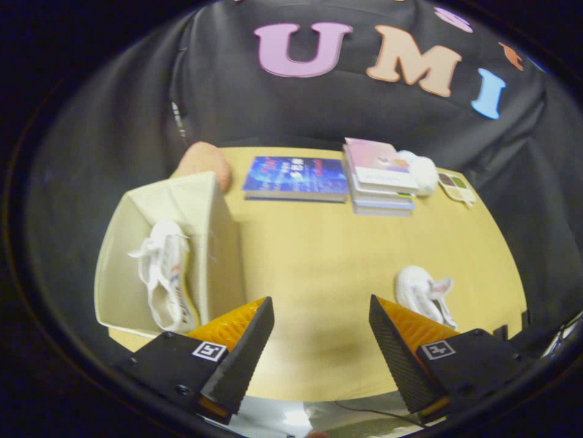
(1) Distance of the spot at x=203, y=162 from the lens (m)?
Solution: 0.469 m
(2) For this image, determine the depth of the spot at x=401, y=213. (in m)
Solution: 0.451 m
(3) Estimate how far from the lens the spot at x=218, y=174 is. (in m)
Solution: 0.468 m
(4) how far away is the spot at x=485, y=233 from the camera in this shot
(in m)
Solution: 0.400 m
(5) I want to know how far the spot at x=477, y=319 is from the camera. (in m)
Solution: 0.238 m
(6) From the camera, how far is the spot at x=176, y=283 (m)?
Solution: 0.292 m
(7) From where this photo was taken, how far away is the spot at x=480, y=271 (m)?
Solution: 0.321 m
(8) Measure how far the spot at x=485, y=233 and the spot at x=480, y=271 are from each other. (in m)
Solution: 0.180 m
